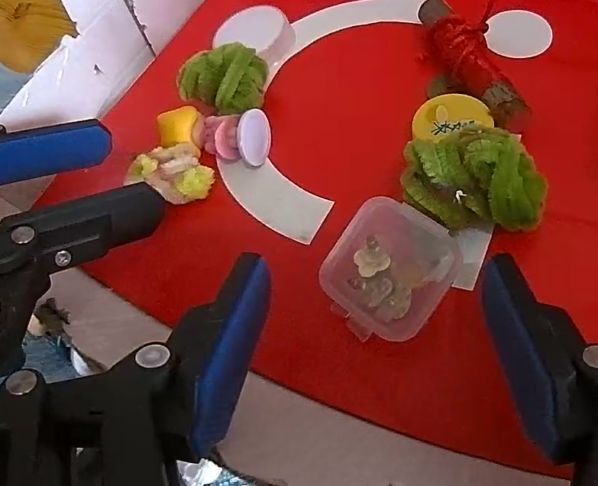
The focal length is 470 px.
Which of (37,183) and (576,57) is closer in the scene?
(576,57)

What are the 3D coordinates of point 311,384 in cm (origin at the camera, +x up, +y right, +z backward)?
(-4.1, 0.3, -13.2)

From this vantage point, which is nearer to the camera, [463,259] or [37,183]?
[463,259]

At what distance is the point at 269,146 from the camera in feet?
0.60

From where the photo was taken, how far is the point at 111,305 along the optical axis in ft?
0.51

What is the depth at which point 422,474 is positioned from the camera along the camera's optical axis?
0.312ft

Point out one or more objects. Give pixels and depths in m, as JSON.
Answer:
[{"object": "pink-and-green fluffy ball", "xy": [174, 176], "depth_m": 0.169}, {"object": "red floor", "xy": [590, 238], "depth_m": 0.128}]

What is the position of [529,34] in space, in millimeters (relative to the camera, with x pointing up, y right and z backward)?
(88, 98, -170)

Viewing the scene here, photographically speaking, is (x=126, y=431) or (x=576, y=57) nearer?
(x=126, y=431)

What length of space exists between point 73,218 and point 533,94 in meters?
0.17

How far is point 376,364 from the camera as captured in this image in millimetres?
131

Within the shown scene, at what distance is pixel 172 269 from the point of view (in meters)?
0.17

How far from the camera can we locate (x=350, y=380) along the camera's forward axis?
13.0 cm

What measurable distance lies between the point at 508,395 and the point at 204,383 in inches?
3.23

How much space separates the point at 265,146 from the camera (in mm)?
178

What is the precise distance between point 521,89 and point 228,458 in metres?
0.16

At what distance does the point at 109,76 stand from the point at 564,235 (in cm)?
21.9

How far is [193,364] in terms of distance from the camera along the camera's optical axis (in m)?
0.08
